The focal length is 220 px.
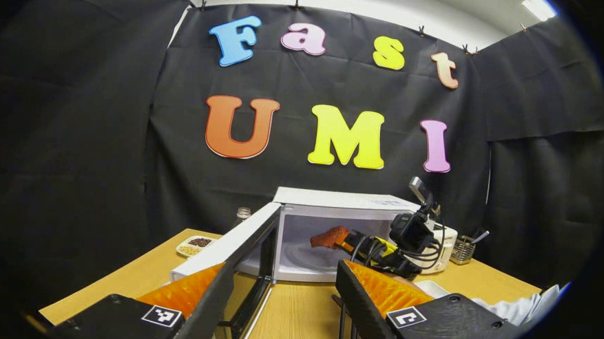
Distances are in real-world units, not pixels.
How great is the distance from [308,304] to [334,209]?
0.249 m

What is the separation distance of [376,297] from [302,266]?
48.1 centimetres

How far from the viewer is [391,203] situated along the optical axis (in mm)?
540

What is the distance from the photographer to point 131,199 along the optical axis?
0.655m

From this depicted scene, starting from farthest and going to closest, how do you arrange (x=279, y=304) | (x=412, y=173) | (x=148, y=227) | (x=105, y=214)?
(x=412, y=173) → (x=148, y=227) → (x=105, y=214) → (x=279, y=304)

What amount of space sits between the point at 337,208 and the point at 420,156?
69.2cm

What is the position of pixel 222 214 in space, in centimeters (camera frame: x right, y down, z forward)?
(-31.8, 20.9, 82.9)

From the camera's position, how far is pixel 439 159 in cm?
91.8

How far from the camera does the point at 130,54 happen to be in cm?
53.0

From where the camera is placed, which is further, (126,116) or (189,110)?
(189,110)

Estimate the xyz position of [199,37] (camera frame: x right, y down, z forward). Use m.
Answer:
(-0.496, -0.743, 0.811)

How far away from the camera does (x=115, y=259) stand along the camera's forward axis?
0.544m

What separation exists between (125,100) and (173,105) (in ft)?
0.730

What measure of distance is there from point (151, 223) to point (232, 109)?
0.656 metres

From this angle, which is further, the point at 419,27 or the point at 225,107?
the point at 419,27

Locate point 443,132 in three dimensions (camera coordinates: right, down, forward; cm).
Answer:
(71.1, -20.8, 92.7)

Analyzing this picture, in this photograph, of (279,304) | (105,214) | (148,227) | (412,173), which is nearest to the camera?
(279,304)

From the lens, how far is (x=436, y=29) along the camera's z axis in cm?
98.8

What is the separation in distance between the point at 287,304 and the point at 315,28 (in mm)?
1282

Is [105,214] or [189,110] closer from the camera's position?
[105,214]

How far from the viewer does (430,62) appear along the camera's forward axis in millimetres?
971

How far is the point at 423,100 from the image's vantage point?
3.140 ft

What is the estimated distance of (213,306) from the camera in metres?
0.090
